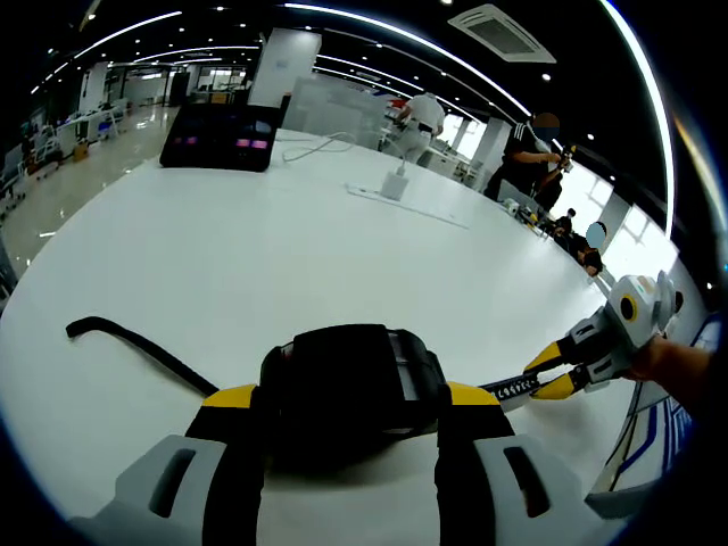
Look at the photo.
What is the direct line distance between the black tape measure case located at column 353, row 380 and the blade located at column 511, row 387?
It's about 16.3 centimeters.
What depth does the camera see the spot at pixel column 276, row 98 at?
Maybe 305.9 centimeters.
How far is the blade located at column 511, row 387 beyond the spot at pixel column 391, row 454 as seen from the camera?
Estimated 3.1 centimeters.
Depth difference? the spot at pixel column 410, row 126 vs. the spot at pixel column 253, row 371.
About 201.6 centimeters further away.
